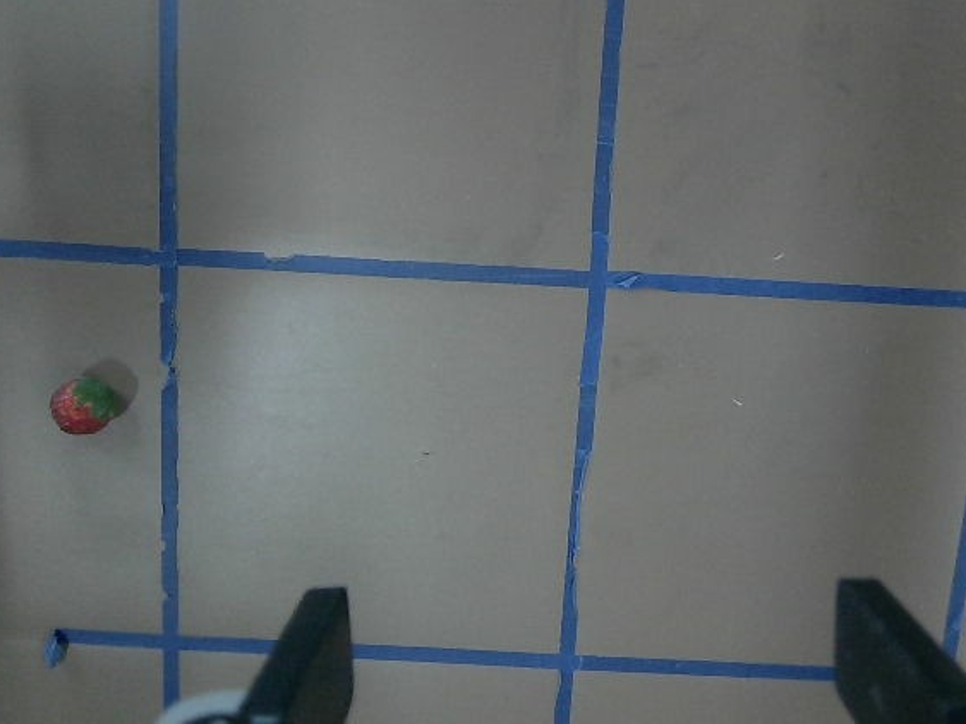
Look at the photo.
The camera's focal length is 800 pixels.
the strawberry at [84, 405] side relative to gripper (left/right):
Left.
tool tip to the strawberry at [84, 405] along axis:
0.272 m.
